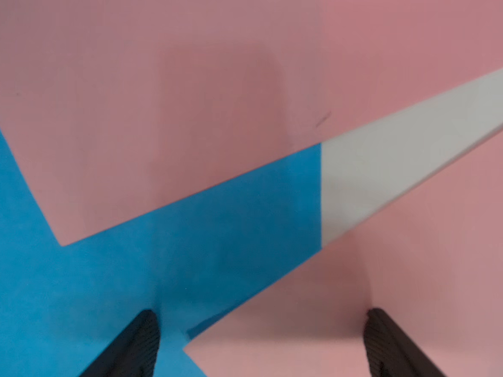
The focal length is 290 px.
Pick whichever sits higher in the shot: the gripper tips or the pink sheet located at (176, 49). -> In the shot, the pink sheet located at (176, 49) appears higher than the gripper tips.
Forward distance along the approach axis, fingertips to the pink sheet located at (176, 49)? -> The pink sheet located at (176, 49) is 29 mm ahead.
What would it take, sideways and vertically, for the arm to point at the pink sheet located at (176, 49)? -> Just 27 mm to the left and 78 mm up.
